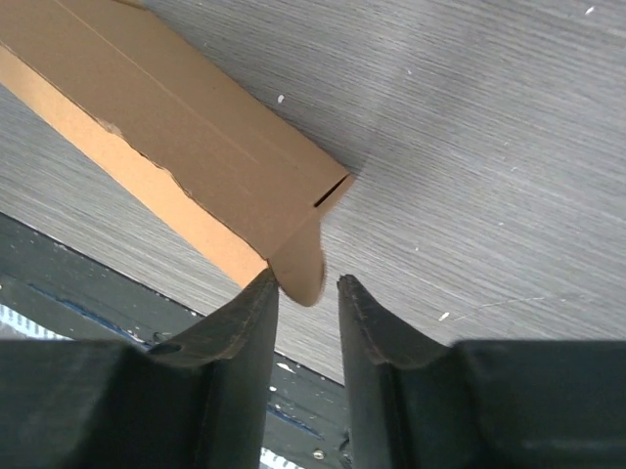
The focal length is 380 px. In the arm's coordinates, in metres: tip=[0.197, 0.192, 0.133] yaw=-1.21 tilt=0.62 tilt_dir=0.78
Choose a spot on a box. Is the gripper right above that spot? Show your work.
Box: pixel (222, 170)
Where the gripper would land: (360, 208)
Offset right in the image: about -0.048 m
Offset up in the image: about 0.036 m
Image right, in the arm's axes = (cos(yaw), sin(yaw)) = (cos(-1.21), sin(-1.21)) = (0.353, -0.936)
Image up, in the arm's axes = (-sin(yaw), cos(yaw)) = (0.936, 0.353)
Move = offset right * image right + offset up * image up = -0.048 * (0.353, -0.936) + 0.036 * (0.936, 0.353) = (0.017, 0.058) m
Target = tip + move = (0.197, 0.192) + (0.017, 0.058) = (0.214, 0.250) m
Distance to move = sqrt(0.017^2 + 0.058^2) = 0.060 m
Lined up (within 0.02 m)? 0.060 >= 0.02, so no
